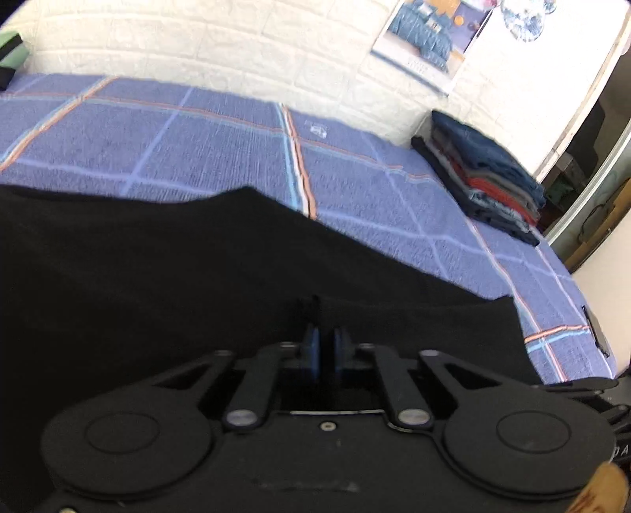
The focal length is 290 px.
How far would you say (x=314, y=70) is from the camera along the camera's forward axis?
55.4 centimetres

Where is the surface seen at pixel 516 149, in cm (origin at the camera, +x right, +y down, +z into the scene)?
(64.1, -34.4, 76.8)

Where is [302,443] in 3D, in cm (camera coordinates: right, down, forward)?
(-0.3, 3.8, 5.2)

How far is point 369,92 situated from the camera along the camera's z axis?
1.986 ft

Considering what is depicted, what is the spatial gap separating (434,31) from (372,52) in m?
0.166

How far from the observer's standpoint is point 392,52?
53.9cm

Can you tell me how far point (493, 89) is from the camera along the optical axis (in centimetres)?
62.0

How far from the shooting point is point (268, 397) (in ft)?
0.222

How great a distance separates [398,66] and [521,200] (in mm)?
416

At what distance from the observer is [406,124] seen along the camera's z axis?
2.217 ft

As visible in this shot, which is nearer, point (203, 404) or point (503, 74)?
point (203, 404)

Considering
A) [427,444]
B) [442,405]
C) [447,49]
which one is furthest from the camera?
[447,49]

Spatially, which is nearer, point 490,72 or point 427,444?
point 427,444

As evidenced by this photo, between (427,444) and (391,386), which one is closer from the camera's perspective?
(427,444)

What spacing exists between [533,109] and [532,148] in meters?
0.154

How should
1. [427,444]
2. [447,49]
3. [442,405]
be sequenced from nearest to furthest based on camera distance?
[427,444], [442,405], [447,49]

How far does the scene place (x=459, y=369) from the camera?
8.2cm

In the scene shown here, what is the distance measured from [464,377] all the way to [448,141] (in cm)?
61.3

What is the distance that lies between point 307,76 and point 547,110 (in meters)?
0.772

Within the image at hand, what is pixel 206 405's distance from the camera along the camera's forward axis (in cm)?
6.6

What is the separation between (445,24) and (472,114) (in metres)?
0.270

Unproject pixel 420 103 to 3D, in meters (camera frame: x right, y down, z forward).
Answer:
(0.248, -0.373, 0.637)

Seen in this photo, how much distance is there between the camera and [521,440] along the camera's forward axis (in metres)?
0.042
